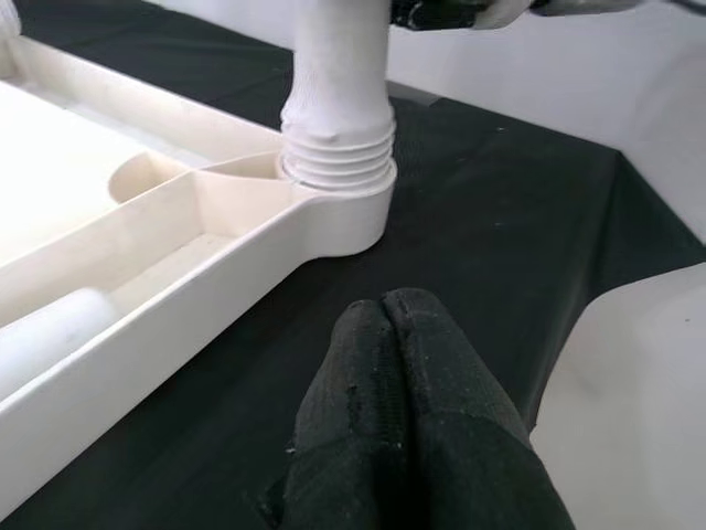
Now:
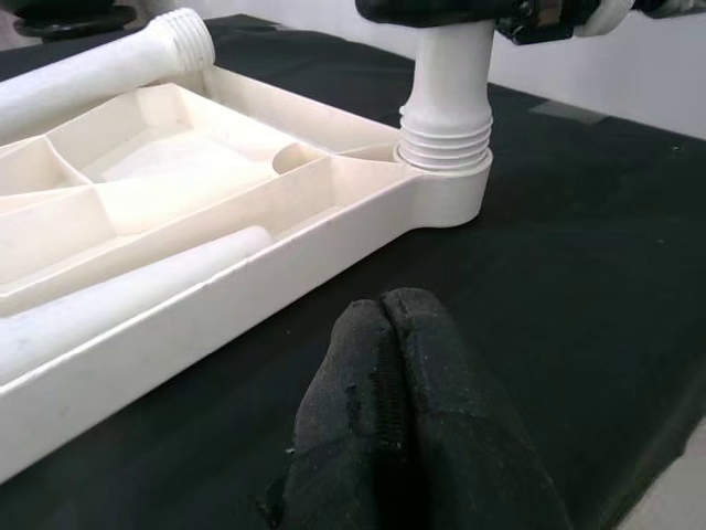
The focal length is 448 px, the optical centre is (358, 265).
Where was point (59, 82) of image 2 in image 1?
out of view
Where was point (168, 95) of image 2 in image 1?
out of view
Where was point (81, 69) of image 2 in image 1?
out of view
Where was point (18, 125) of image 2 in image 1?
out of view
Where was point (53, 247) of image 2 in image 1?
out of view
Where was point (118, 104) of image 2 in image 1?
out of view
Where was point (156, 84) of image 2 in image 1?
out of view
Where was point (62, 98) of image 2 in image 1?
out of view
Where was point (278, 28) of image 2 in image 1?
out of view
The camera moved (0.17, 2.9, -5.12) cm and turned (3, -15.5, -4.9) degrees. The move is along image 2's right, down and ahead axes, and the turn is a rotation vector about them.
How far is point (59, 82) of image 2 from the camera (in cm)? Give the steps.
Match in image 1: out of view, so can't triangulate
Depth ≈ 34.3 cm
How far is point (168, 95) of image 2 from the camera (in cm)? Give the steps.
Match in image 1: out of view, so can't triangulate
Depth ≈ 37.8 cm
